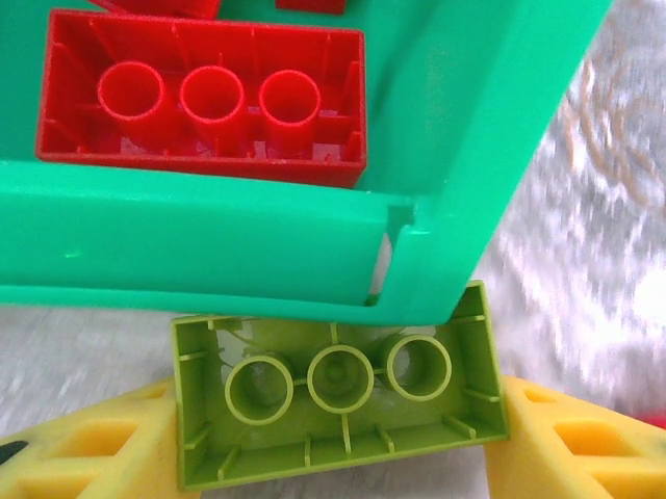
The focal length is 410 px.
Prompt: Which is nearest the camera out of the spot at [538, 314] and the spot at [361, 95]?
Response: spot at [361, 95]

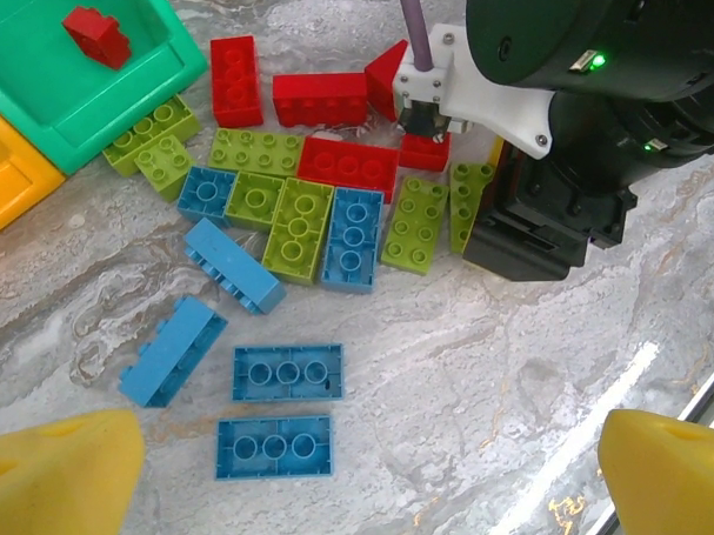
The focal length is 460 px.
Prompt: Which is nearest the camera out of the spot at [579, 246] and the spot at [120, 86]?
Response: spot at [579, 246]

